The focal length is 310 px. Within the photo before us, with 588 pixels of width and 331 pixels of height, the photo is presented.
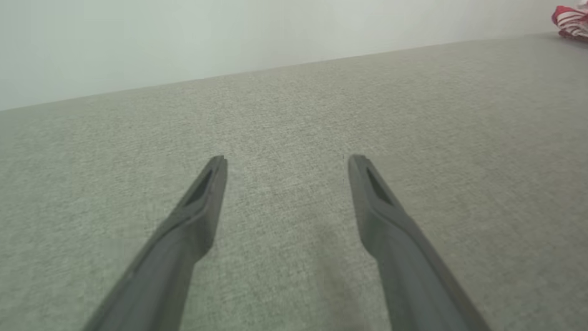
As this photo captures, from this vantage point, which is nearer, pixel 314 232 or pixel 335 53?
pixel 314 232

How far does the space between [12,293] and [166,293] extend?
98 mm

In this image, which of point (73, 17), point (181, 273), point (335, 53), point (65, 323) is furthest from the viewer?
point (335, 53)

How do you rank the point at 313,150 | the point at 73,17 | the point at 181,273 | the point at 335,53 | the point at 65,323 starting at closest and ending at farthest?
the point at 181,273 → the point at 65,323 → the point at 313,150 → the point at 73,17 → the point at 335,53

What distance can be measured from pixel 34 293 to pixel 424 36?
62.6 cm

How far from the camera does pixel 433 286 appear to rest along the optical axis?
6.4 centimetres

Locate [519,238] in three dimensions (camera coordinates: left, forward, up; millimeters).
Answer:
(-98, 131, -32)

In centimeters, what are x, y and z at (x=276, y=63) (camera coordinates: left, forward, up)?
(2.8, 47.5, 16.3)

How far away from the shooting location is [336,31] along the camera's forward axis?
484 millimetres

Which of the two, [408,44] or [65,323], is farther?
[408,44]

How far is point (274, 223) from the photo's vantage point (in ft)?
0.446

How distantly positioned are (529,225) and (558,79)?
0.213m

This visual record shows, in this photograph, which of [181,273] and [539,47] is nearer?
[181,273]

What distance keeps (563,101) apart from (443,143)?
13.4cm

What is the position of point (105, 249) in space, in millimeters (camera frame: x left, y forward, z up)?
(81, 126, -36)

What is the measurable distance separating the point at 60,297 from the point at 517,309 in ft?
0.559

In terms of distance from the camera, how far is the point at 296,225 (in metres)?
0.135

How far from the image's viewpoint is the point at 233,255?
12.4cm

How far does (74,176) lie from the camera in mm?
162

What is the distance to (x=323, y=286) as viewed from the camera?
115mm

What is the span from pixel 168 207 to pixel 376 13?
0.483 meters

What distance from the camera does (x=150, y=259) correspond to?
6.7 cm

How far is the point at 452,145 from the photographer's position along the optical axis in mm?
180
